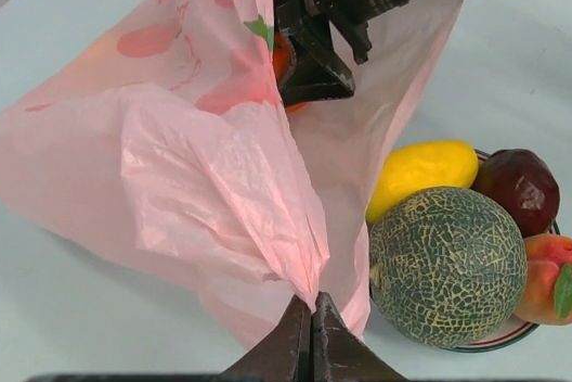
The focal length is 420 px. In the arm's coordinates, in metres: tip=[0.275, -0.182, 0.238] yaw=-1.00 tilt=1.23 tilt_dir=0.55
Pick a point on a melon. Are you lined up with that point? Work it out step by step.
Melon: at (449, 259)
Spot straight below the gripper: (311, 303)
Gap right in the image ~ 0.095 m
Gap up in the image ~ 0.053 m
Image right, in the arm's axes = (cos(yaw), sin(yaw)) = (cos(-1.00), sin(-1.00)) = (0.540, -0.841)
Image up, in the arm's axes = (-sin(yaw), cos(yaw)) = (0.841, 0.540)
Move = gap right * image right + gap up * image up = 0.095 * (0.540, -0.841) + 0.053 * (0.841, 0.540) = (0.096, -0.051) m
Goal = tip + move = (0.275, -0.182) + (0.096, -0.051) = (0.371, -0.233) m
Distance to move = sqrt(0.096**2 + (-0.051)**2) = 0.109 m
Lined up (within 0.02 m)? 0.109 >= 0.02, so no
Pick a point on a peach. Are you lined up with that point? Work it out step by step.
Peach: at (562, 290)
Spot straight below the gripper: (311, 303)
Gap right in the image ~ 0.195 m
Gap up in the image ~ 0.044 m
Image right, in the arm's axes = (cos(yaw), sin(yaw)) = (cos(-1.00), sin(-1.00)) = (0.540, -0.841)
Image up, in the arm's axes = (-sin(yaw), cos(yaw)) = (0.841, 0.540)
Move = gap right * image right + gap up * image up = 0.195 * (0.540, -0.841) + 0.044 * (0.841, 0.540) = (0.142, -0.140) m
Goal = tip + move = (0.275, -0.182) + (0.142, -0.140) = (0.417, -0.322) m
Distance to move = sqrt(0.142**2 + (-0.140)**2) = 0.199 m
Lined up (within 0.02 m)? 0.199 >= 0.02, so no
